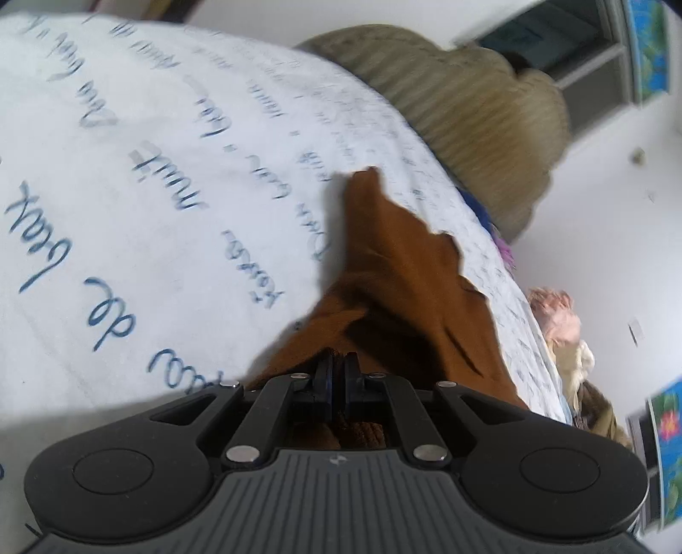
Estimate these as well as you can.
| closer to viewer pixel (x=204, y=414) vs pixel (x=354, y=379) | pixel (x=204, y=414) |
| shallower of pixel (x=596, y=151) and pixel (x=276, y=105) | pixel (x=276, y=105) |
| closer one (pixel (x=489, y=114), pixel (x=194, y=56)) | pixel (x=194, y=56) |
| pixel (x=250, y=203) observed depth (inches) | 6.5 |
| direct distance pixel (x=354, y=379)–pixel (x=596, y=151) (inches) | 97.1 |
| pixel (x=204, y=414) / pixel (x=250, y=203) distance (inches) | 4.8 |
